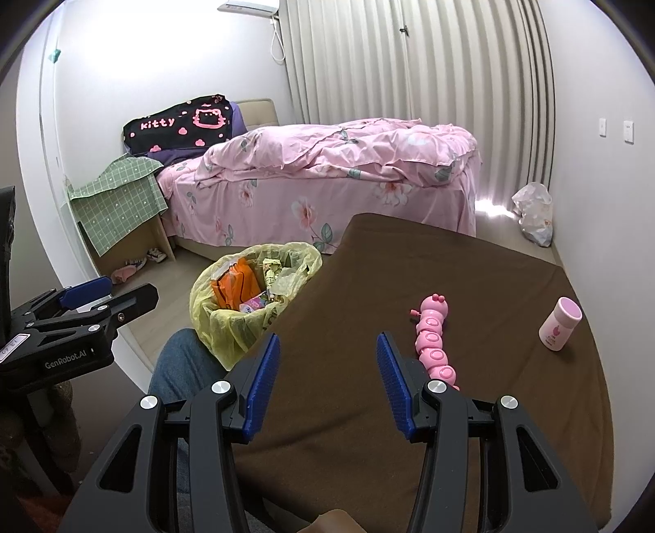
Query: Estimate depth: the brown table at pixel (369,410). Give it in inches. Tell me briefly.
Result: Estimated at 8.9 in.
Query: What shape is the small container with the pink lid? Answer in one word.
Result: Cylindrical
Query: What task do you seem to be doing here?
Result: I seem to be about to pick up or move one of the things on the brown-covered surface.
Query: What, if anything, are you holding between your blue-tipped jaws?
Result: Nothing, they're empty
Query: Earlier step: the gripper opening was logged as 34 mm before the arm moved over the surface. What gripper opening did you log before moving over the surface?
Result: 34 mm
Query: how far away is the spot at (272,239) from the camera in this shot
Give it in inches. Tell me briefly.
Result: 39.5 in from the camera.
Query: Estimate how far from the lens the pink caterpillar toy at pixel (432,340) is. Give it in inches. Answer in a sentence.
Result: The camera is 10.5 in from the pink caterpillar toy at pixel (432,340).
